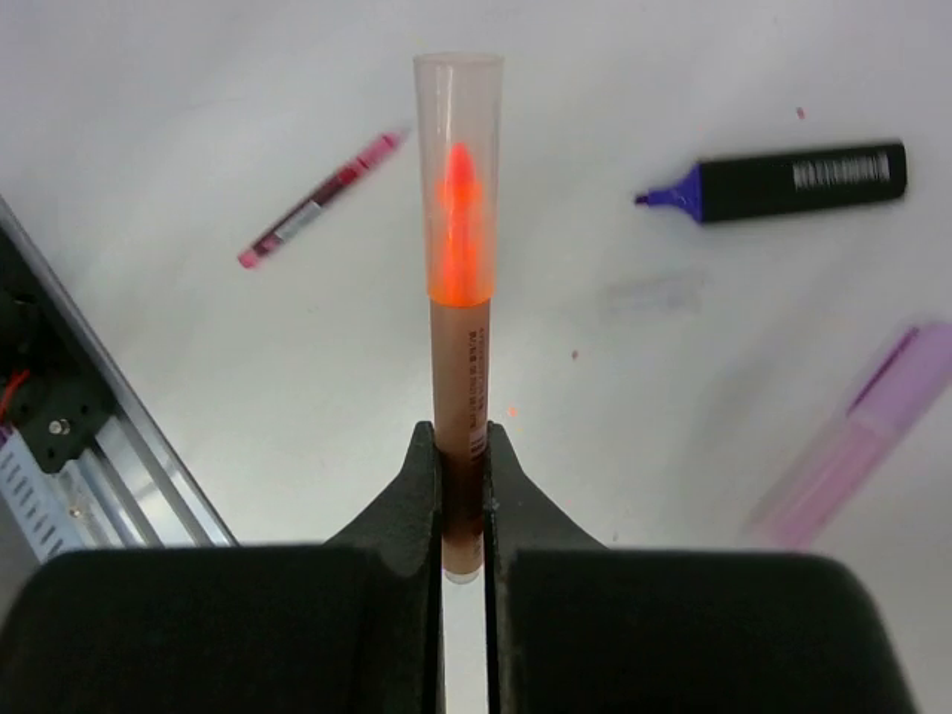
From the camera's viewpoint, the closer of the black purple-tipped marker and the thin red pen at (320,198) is the black purple-tipped marker.
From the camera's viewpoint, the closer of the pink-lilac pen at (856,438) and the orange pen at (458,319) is the orange pen.
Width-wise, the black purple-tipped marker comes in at 2.5 centimeters.
